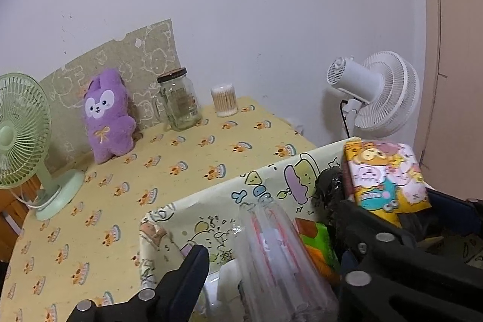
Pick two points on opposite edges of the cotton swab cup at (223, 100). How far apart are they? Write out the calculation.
Actual span ≈ 5.5 cm
Edges: (213, 103), (236, 98)
Span in the image = sqrt((236 - 213)^2 + (103 - 98)^2) = 24 px
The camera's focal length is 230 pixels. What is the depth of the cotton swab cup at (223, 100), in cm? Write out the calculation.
Depth = focal length * actual span / span in the image = 230 * 5.5 / 24 = 52.7 cm
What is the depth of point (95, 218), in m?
0.30
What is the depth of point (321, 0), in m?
0.54
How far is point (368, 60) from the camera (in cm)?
63.1
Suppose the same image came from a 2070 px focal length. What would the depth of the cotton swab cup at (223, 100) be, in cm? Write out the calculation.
Depth = focal length * actual span / span in the image = 2070 * 5.5 / 24 = 474.4 cm
